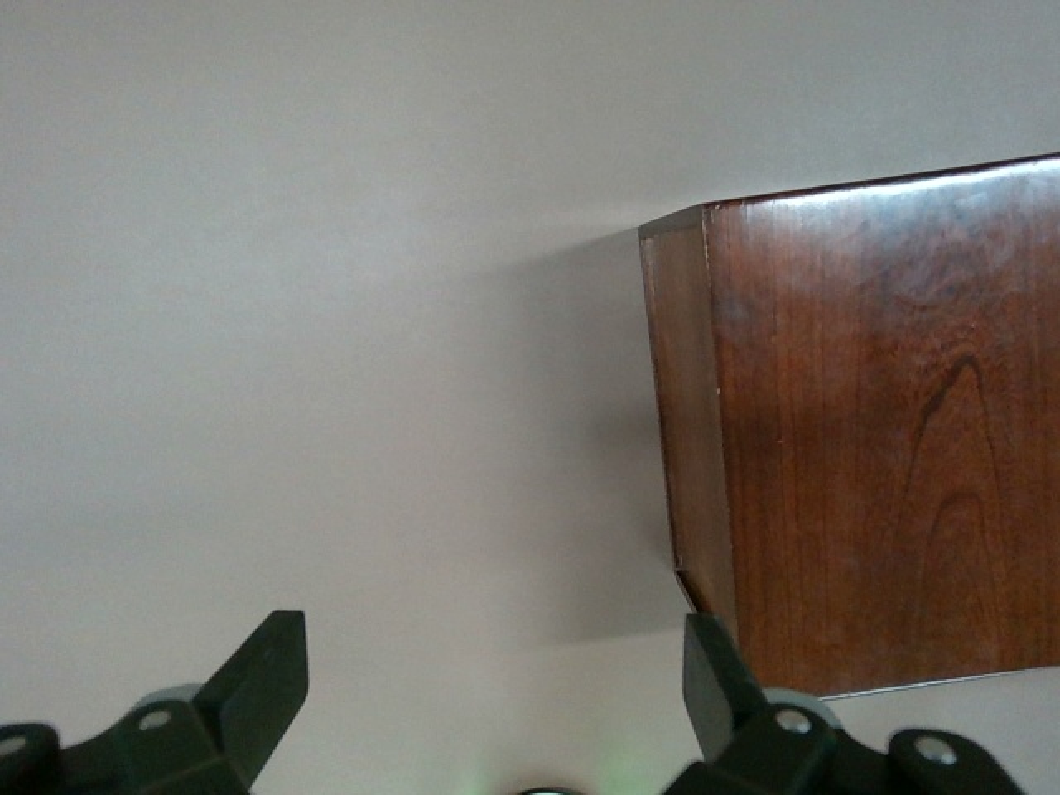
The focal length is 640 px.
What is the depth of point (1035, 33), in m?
0.556
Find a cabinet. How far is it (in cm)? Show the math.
Position in the image: (878, 431)
Edges: (847, 186), (900, 682)
Apparent span = sqrt((900 - 847)**2 + (682 - 186)**2) = 499 px
Actual span ~ 33.6 cm
Depth = focal length * actual span / apparent span = 640 * 33.6 / 499 = 43.1 cm
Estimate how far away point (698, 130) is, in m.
0.568
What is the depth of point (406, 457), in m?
0.624
